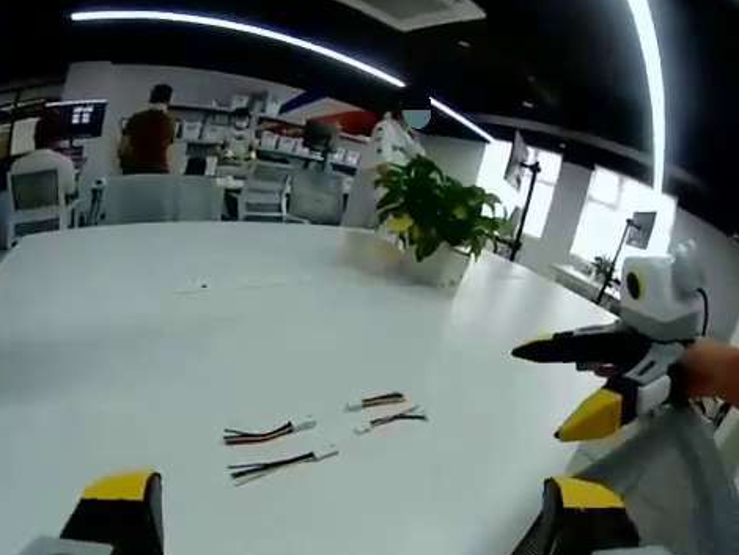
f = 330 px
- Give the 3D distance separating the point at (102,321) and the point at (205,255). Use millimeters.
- about 372 mm
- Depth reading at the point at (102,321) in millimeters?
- about 356 mm
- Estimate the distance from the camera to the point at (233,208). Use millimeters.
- about 3059 mm
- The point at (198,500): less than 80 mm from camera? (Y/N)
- N
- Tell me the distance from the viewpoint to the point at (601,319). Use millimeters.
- about 1161 mm
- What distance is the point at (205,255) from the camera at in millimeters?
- about 712 mm
